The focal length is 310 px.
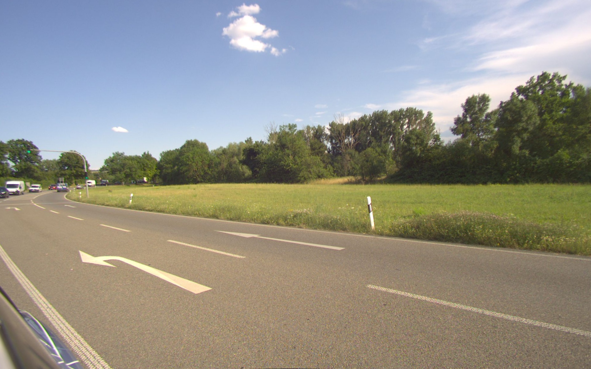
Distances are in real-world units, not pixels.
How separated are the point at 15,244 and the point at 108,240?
2.43 metres

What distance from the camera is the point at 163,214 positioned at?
17.1m

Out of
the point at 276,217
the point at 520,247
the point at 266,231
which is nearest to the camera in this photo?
the point at 520,247

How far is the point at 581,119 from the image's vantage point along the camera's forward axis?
31489mm

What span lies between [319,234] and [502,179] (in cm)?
3366

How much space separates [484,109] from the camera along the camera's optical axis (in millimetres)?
40885

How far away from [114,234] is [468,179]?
3861 cm

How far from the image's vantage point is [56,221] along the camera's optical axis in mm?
14273

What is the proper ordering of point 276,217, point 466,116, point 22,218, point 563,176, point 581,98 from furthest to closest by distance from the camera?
1. point 466,116
2. point 581,98
3. point 563,176
4. point 22,218
5. point 276,217

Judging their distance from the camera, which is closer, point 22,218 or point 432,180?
point 22,218

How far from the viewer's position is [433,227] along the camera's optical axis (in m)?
7.92

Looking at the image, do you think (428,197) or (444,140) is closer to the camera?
(428,197)

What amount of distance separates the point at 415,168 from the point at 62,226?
141ft

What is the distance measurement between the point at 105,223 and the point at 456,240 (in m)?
13.2

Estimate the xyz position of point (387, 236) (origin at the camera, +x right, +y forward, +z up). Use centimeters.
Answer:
(257, 816, -138)

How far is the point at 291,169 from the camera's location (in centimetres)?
6507

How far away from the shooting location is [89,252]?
714 centimetres

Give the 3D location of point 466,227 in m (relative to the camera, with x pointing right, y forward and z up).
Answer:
(4.24, 7.41, -1.03)

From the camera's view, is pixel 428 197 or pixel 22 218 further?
pixel 428 197

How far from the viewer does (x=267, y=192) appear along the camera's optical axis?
28.4 m

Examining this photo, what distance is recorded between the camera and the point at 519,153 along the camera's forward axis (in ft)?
109

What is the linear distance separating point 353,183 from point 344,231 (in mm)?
42655

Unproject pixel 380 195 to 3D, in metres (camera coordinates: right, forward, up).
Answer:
(6.42, 22.03, -0.86)
